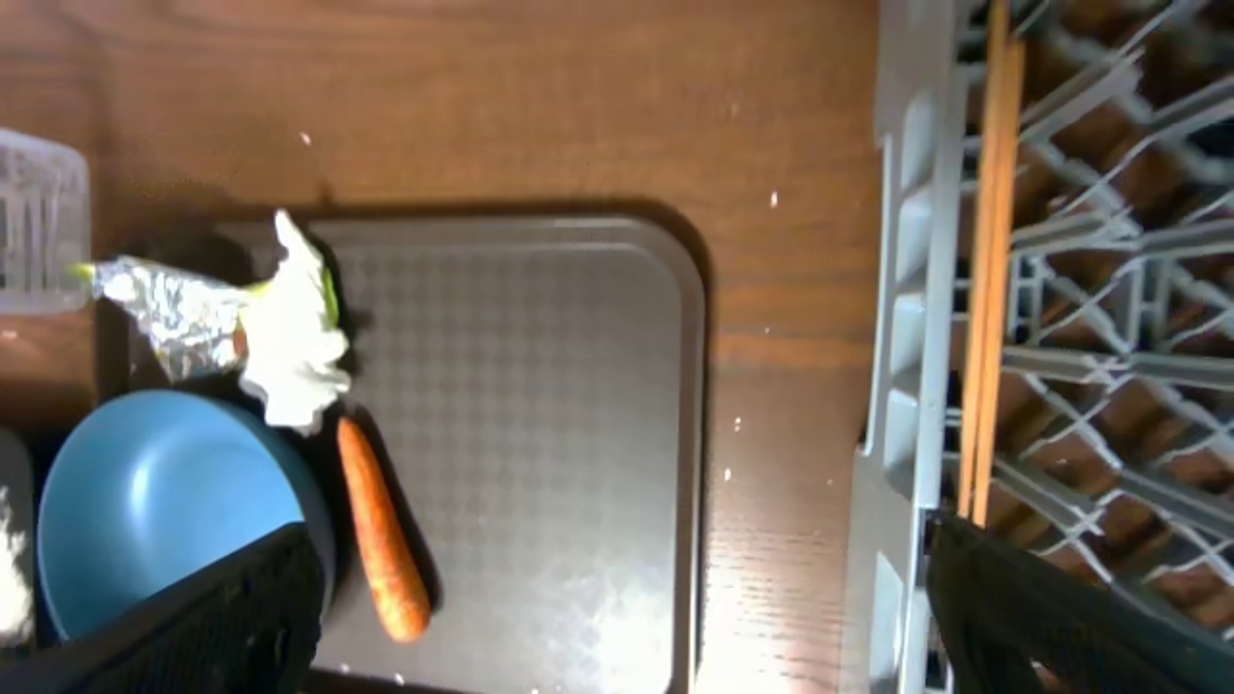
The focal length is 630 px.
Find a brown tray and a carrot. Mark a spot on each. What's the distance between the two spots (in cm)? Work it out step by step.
Brown tray: at (521, 425), depth ≈ 36.5 cm
Carrot: at (376, 531), depth ≈ 36.5 cm
Gap across the image ≈ 10.5 cm
Depth gap = 36.5 − 36.5 = 0.0 cm
Distance = √(gap across the image² + depth gap²) = √(10.5² + 0.0²) = 10.5 cm
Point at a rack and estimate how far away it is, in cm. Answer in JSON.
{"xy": [1117, 290], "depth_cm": 28.2}
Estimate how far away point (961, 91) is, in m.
0.218
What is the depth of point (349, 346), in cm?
38.8
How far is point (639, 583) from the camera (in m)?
0.353
